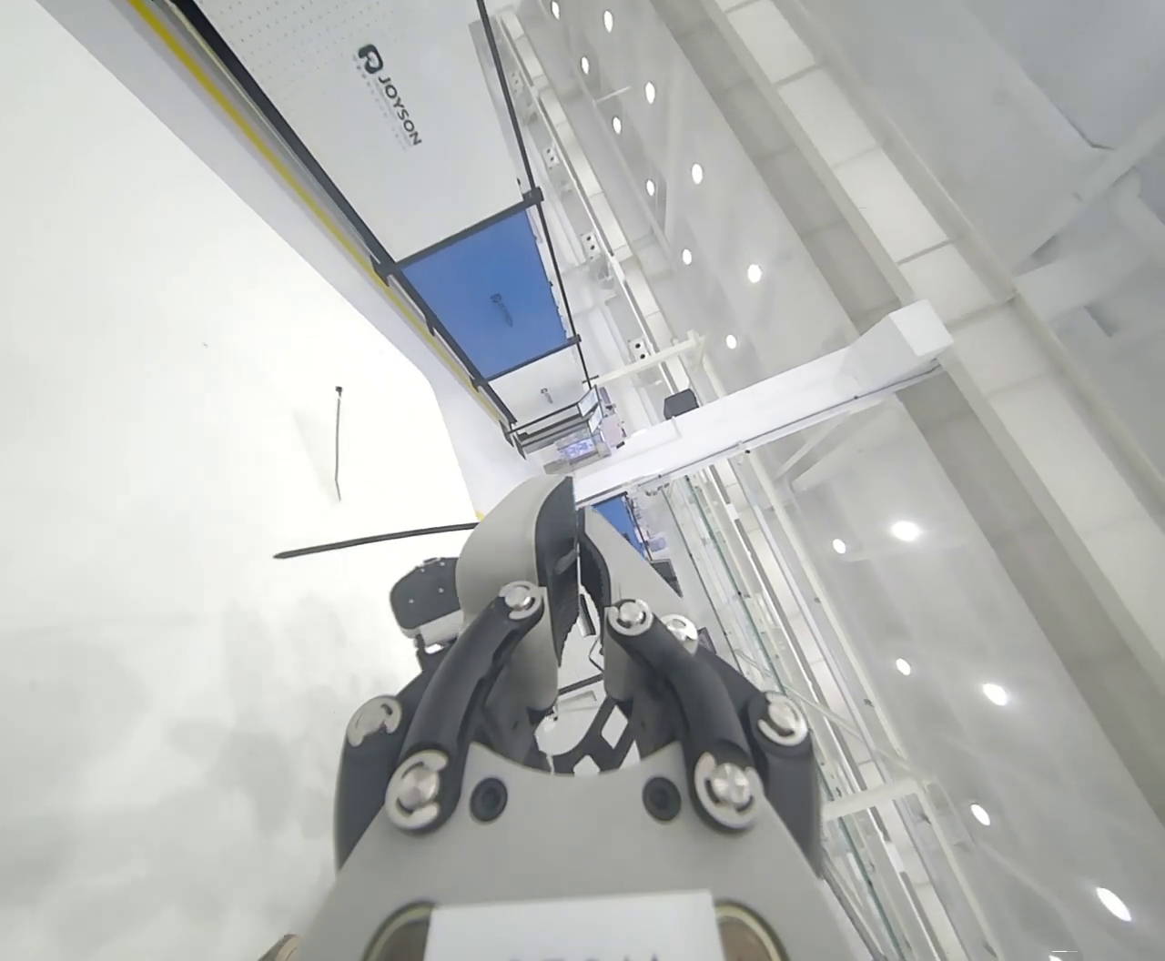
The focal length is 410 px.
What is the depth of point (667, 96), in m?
4.294
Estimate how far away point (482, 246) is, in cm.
218.0
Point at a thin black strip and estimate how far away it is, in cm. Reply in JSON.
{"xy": [531, 198], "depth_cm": 206.3}
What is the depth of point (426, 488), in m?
0.544
